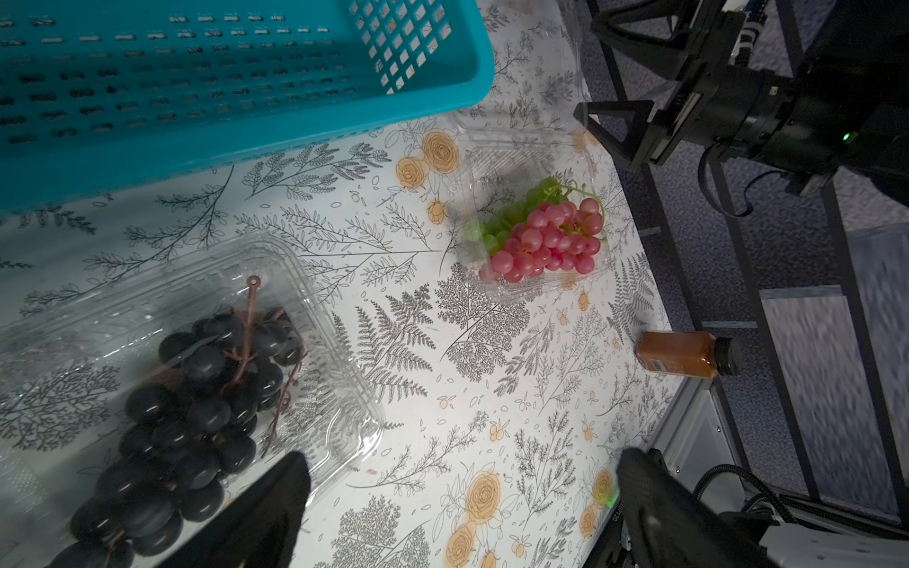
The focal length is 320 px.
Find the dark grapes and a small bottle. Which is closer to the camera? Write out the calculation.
Dark grapes: at (197, 403), depth ≈ 16.3 cm
Small bottle: at (683, 354), depth ≈ 40.1 cm
Compare the depths: 16.3 < 40.1
Closer to the camera: dark grapes
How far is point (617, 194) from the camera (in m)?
0.464
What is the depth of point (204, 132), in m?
0.121
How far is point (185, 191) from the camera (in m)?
0.199
